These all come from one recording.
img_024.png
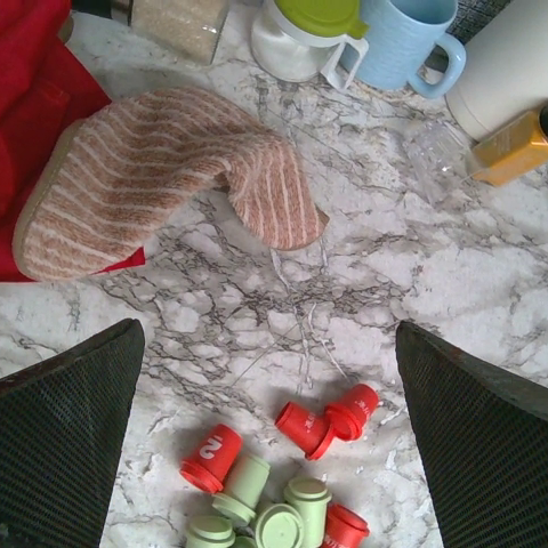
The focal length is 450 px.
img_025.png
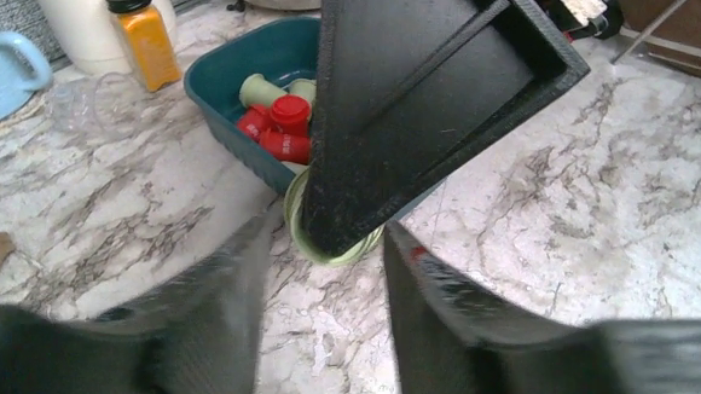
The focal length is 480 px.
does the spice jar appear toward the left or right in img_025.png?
left
